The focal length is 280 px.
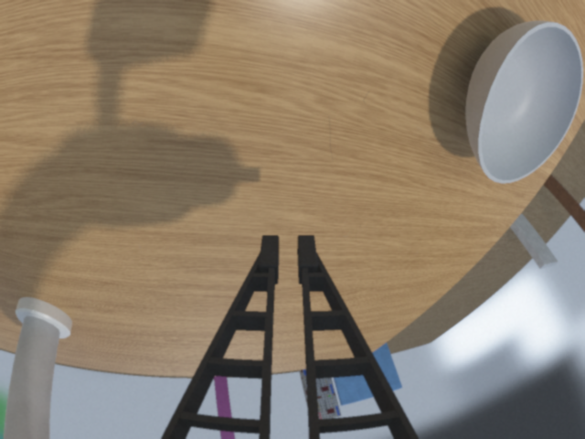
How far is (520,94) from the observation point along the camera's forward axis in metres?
0.162

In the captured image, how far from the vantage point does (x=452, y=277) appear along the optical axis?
394 mm

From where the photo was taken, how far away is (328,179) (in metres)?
0.201

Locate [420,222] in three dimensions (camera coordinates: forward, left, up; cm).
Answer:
(26.4, -13.3, -0.3)

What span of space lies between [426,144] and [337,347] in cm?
45.4

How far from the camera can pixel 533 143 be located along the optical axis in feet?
0.567

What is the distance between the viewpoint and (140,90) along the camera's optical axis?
4.94 inches

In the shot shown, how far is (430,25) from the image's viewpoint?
0.125 meters

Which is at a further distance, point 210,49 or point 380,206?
point 380,206

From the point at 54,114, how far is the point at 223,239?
16.2 centimetres

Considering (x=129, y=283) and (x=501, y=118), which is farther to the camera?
(x=129, y=283)

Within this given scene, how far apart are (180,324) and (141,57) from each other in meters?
0.313

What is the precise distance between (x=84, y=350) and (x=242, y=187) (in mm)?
467

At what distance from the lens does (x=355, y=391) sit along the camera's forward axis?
6.090 ft

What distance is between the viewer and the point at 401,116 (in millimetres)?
171

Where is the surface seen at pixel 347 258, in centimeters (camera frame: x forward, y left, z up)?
(28.1, -5.7, -4.0)

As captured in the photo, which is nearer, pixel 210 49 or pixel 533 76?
pixel 210 49
